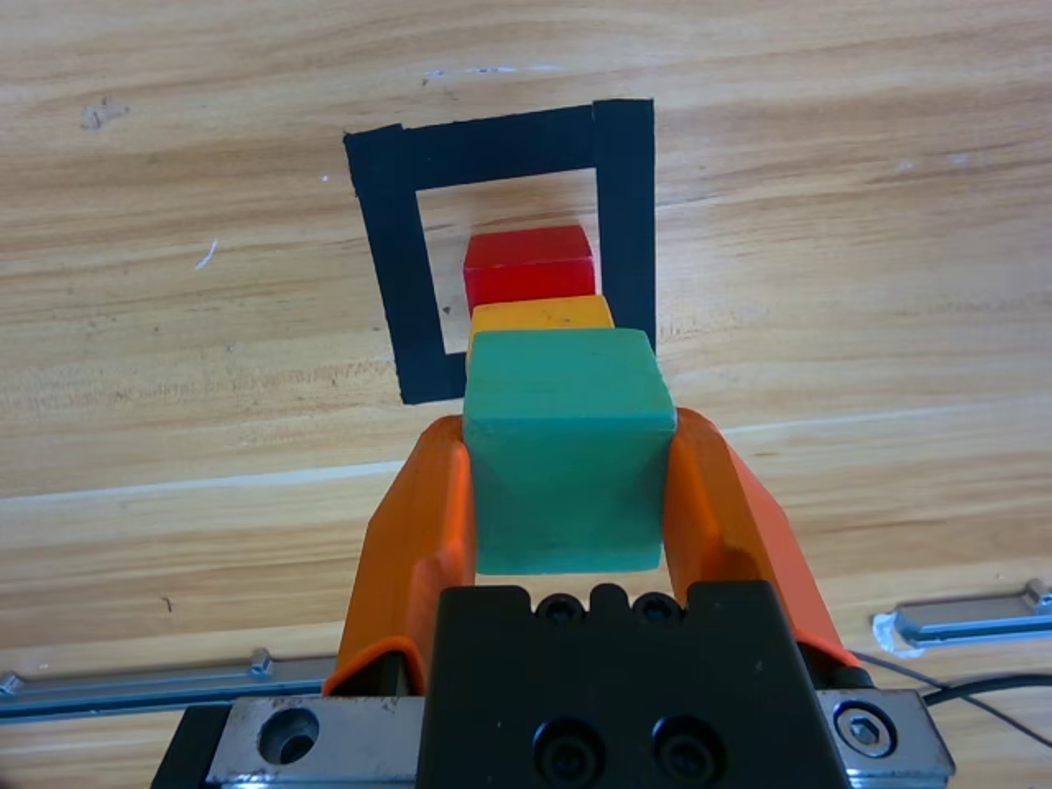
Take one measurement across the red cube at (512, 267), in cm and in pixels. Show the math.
Actual size ≈ 3.9 cm
Edges: (464, 274), (592, 257)
Apparent size = sqrt((592 - 464)^2 + (274 - 257)^2) = 129 px
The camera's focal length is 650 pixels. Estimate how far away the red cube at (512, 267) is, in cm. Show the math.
Depth = focal length * actual size / apparent size = 650 * 3.9 / 129 = 19.7 cm
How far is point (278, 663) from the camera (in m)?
0.33
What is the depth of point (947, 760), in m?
0.07
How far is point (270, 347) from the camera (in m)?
0.25
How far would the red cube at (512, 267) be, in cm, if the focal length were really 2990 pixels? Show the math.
Depth = focal length * actual size / apparent size = 2990 * 3.9 / 129 = 90.4 cm
